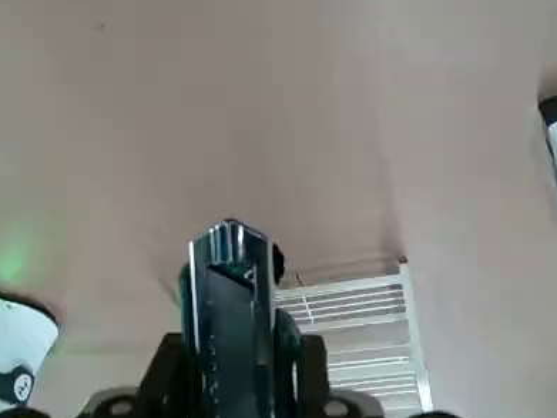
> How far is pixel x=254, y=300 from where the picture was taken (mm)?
140 mm.
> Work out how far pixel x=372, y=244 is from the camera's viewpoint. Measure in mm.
735 mm.
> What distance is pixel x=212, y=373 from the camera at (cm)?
14.0 cm.
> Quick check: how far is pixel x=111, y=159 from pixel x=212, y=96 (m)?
0.151 m.
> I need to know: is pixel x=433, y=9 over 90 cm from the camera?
No.
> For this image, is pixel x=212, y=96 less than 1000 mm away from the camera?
Yes.
